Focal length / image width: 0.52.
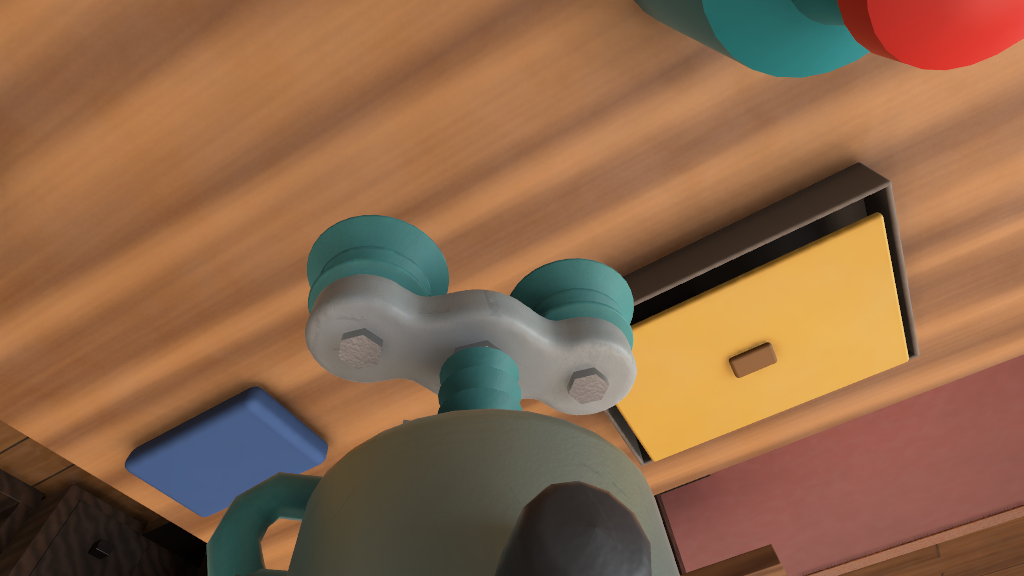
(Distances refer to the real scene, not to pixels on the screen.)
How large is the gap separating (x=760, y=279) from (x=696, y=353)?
53mm

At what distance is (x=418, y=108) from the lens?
24.8 cm

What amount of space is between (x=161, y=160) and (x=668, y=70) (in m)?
0.238

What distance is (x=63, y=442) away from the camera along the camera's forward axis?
1.151ft

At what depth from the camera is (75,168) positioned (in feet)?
0.830

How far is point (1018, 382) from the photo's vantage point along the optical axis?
1.511 metres

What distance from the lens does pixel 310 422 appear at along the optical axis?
14.00 inches

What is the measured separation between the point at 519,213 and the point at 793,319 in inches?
6.16

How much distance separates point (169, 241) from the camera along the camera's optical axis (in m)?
0.277

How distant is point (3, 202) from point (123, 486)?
217mm

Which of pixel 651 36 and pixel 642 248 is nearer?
pixel 651 36

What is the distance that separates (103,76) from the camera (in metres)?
0.232

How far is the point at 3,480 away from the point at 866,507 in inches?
101.73

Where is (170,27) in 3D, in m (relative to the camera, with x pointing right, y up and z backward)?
(-0.141, 0.107, -0.223)

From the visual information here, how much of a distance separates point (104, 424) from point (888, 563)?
8.541 feet

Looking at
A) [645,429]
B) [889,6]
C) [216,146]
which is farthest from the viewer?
[645,429]

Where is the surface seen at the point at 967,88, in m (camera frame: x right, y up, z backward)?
(0.218, 0.096, -0.260)

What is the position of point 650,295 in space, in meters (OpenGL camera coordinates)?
(0.073, -0.004, -0.284)

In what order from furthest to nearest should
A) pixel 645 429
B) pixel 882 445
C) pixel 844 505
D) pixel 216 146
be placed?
pixel 844 505
pixel 882 445
pixel 645 429
pixel 216 146

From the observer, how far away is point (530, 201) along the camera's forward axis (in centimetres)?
27.8

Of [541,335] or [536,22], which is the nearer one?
[541,335]

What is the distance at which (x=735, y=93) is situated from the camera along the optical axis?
0.254 meters

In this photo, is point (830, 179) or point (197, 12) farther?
point (830, 179)
